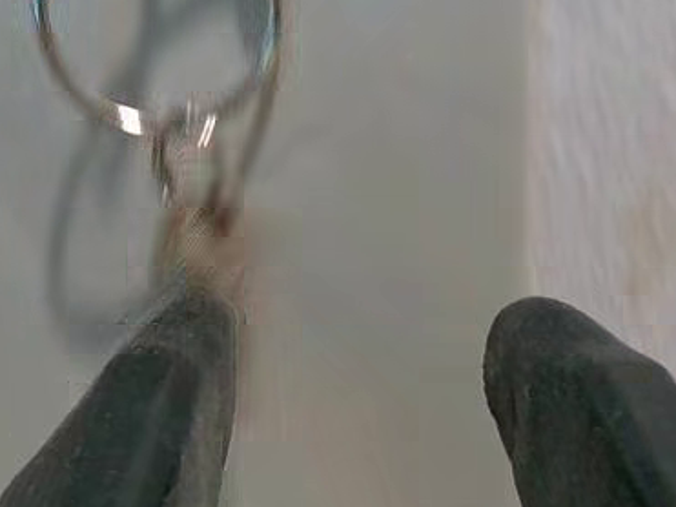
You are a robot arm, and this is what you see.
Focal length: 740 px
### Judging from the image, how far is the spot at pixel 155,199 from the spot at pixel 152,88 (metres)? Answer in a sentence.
The vector from the spot at pixel 155,199 to the spot at pixel 152,88 has a length of 0.019 m.

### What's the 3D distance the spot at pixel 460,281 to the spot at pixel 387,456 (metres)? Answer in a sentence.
distance from the spot at pixel 460,281 to the spot at pixel 387,456 is roughly 0.031 m

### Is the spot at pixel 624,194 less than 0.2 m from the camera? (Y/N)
Y.

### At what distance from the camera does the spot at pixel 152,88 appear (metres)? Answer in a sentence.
The distance from the camera to the spot at pixel 152,88 is 0.126 m.

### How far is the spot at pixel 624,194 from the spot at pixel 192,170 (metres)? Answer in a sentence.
A straight line from the spot at pixel 624,194 to the spot at pixel 192,170 would be 0.069 m long.

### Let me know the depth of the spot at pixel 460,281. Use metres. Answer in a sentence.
Measured from the camera, the spot at pixel 460,281 is 0.116 m away.

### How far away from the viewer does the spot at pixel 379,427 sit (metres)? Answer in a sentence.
The distance from the camera to the spot at pixel 379,427 is 0.120 m.

